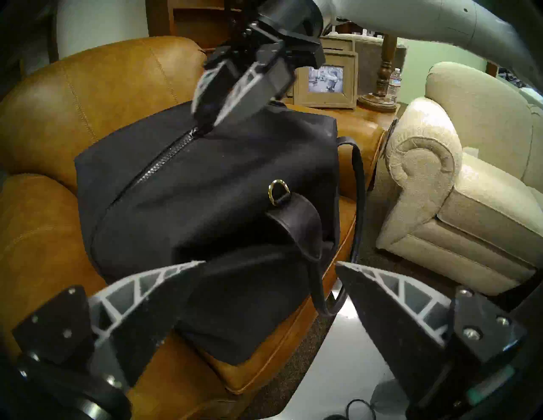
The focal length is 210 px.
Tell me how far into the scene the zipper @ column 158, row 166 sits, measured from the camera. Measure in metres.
0.193
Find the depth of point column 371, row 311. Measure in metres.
0.080
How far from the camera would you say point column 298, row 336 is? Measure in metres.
0.365
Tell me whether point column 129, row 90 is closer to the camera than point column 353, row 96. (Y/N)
Y
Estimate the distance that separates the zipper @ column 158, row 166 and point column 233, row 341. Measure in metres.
0.233
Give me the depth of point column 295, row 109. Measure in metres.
0.678
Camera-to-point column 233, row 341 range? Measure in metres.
0.255
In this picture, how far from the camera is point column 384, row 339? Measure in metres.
0.070
